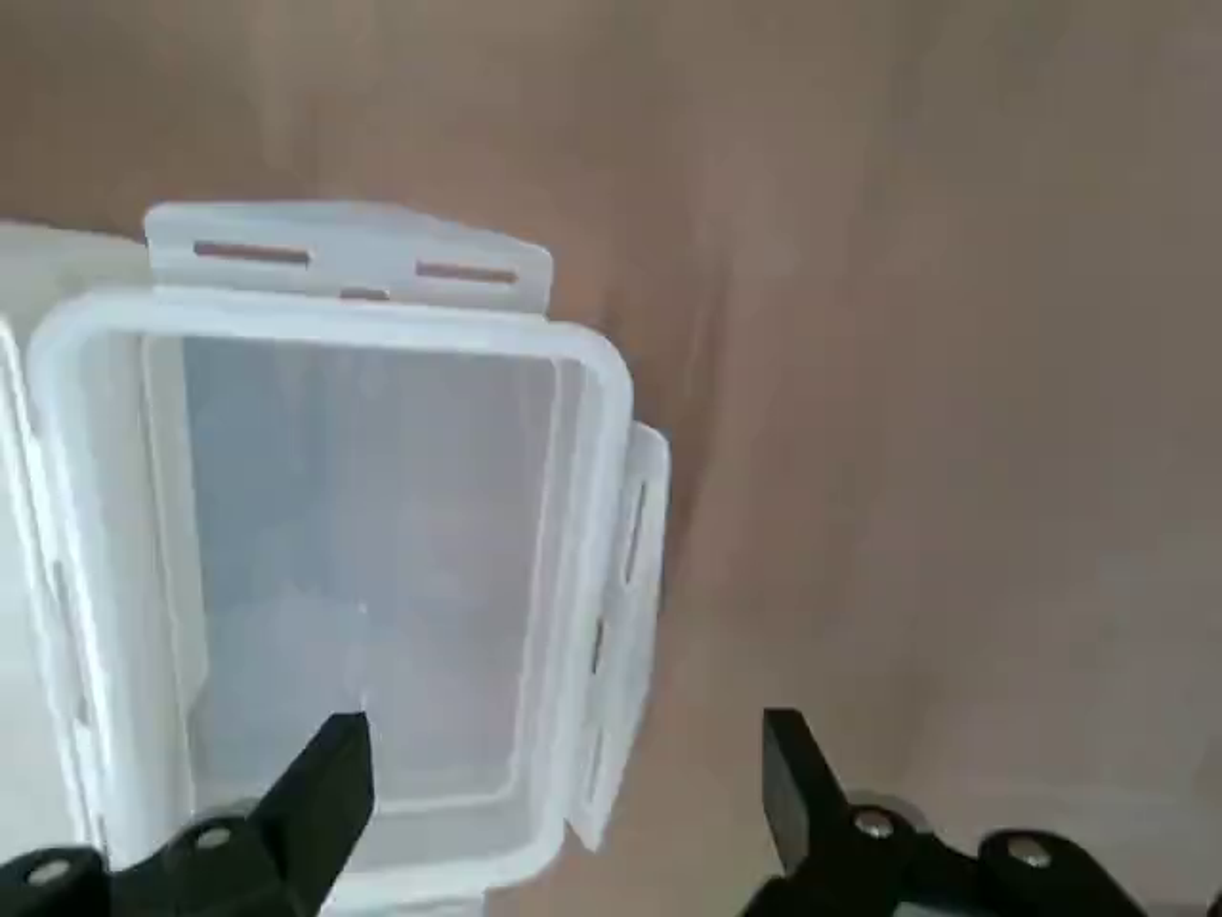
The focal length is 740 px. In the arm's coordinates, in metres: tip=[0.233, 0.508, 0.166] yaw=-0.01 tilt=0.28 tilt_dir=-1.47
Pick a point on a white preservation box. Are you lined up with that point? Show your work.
White preservation box: at (302, 501)
Spot straight below the gripper: (578, 517)
Offset right in the picture: about -0.116 m
Offset up in the picture: about -0.021 m, after correcting for the viewing angle (in raw pixels, the point is above the landing spot)
Picture right, in the arm's axes = (cos(yaw), sin(yaw)) = (cos(-0.01), sin(-0.01)) = (1.000, -0.010)
Picture up, in the arm's axes = (-sin(yaw), cos(yaw)) = (0.010, 1.000)
Move = offset right * picture right + offset up * picture up = -0.116 * (1.000, -0.010) + (-0.021) * (0.010, 1.000) = (-0.116, -0.020) m
Goal = tip + move = (0.233, 0.508) + (-0.116, -0.020) = (0.117, 0.488) m
Distance to move = sqrt((-0.116)^2 + (-0.020)^2) = 0.118 m
Lined up (within 0.02 m)? 0.118 >= 0.02, so no
